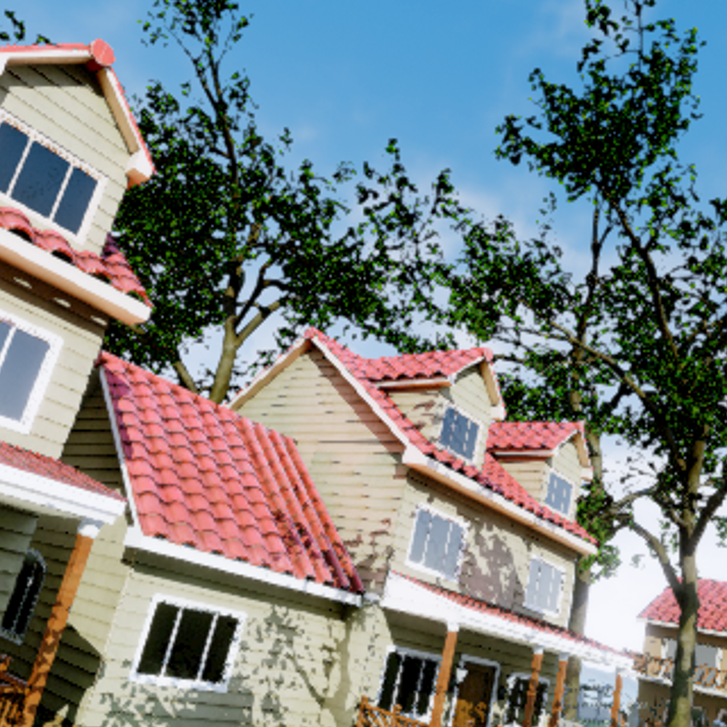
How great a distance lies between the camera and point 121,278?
10.6m

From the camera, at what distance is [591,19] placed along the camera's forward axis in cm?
1841

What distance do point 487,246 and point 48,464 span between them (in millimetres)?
20556

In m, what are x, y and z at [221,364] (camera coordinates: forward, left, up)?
(31.04, 5.94, -0.20)

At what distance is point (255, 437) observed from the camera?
54.0ft

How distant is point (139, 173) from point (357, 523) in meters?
8.33

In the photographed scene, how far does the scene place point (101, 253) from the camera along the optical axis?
10630mm

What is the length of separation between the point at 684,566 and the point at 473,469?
43.9ft

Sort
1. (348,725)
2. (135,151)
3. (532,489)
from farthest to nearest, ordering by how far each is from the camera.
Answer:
(532,489) → (348,725) → (135,151)

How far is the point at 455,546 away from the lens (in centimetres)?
1627

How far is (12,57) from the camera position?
32.0ft

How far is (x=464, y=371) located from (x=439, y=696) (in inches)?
285

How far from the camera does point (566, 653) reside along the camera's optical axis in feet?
52.1

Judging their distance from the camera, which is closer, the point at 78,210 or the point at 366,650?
the point at 78,210

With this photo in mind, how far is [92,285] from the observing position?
392 inches

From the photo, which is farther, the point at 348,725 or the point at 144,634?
the point at 348,725

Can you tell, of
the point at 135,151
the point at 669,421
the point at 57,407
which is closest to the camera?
the point at 57,407

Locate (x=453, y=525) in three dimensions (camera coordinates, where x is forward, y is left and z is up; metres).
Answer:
(16.27, -2.07, -3.77)

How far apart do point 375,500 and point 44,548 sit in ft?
21.4

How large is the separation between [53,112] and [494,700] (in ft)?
49.8

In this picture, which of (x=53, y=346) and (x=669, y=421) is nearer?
(x=53, y=346)

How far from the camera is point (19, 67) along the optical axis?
10019 millimetres

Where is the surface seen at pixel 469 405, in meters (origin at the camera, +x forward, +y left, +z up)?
(16.92, -2.50, -1.06)
